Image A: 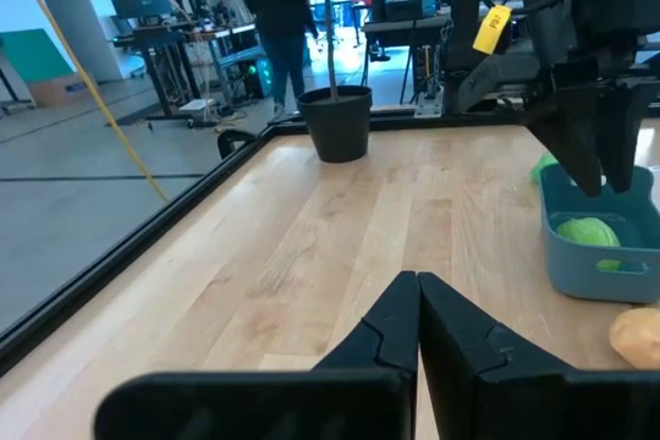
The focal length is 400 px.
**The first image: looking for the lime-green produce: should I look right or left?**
right

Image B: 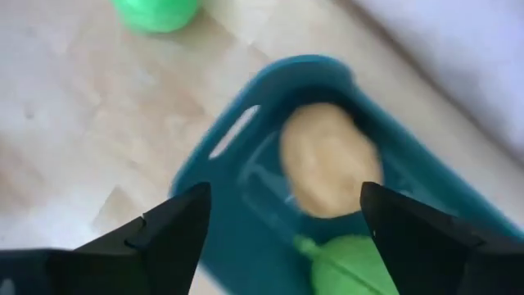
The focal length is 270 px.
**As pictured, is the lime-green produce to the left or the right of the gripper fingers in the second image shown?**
left

